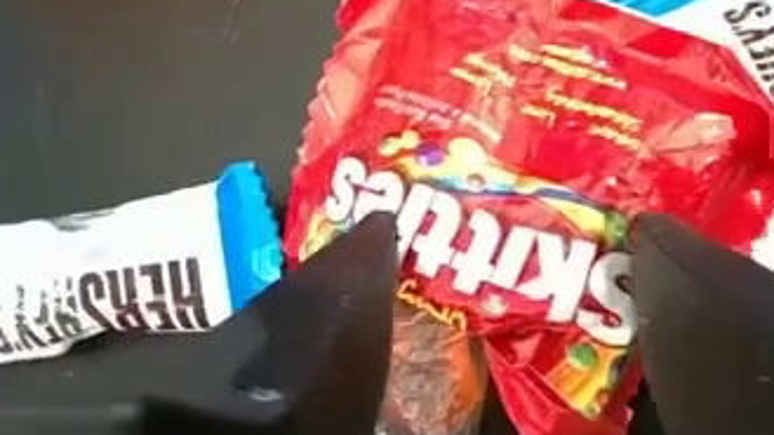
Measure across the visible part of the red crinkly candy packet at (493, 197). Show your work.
True span ≈ 5.4 cm
Edge pixels: (419, 304), (623, 11)
Apparent span = √((623 − 419)² + (304 − 11)²) = 357 px
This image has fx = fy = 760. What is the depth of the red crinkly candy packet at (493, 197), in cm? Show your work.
Depth = focal length × true span ÷ apparent span = 760 × 5.4 ÷ 357 = 11.5 cm
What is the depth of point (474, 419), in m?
0.116
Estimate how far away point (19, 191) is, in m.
0.173
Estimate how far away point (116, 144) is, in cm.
17.0
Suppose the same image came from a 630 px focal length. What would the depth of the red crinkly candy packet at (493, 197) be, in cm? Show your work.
Depth = focal length × true span ÷ apparent span = 630 × 5.4 ÷ 357 = 9.5 cm
